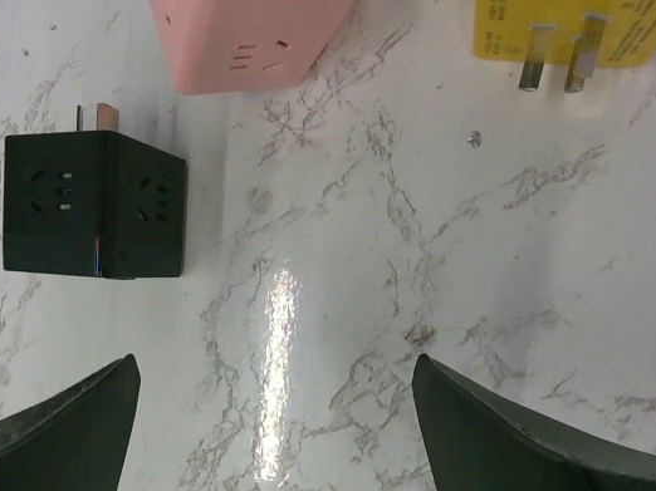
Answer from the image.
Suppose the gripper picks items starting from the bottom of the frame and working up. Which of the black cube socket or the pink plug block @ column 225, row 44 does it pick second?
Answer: The pink plug block
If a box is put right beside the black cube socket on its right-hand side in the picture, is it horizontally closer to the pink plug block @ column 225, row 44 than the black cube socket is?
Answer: Yes
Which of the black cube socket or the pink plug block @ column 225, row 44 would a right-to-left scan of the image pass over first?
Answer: The pink plug block
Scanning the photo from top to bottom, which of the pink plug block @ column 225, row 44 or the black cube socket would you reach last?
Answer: The black cube socket
